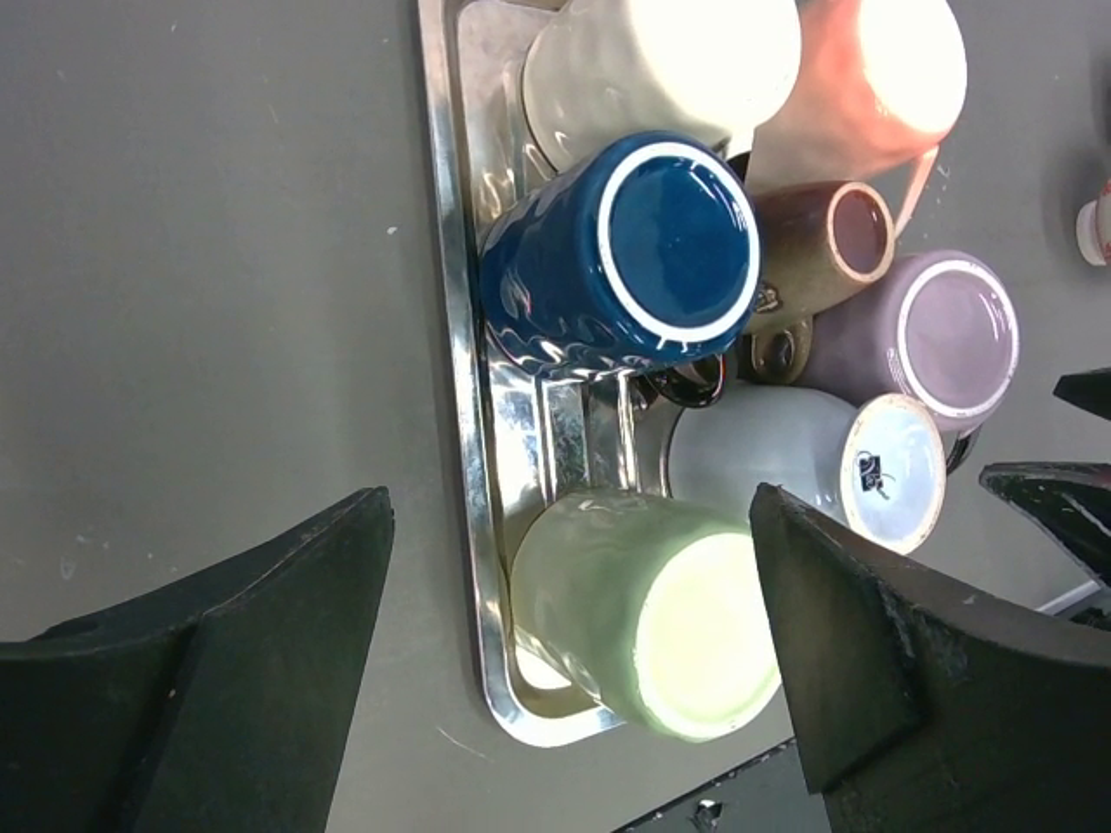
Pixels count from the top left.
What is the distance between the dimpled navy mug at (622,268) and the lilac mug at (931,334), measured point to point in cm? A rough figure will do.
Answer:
16
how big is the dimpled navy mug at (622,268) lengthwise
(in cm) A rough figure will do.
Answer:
11
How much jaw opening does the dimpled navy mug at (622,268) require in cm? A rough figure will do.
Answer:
8
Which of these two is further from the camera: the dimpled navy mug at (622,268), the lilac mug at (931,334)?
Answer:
lilac mug
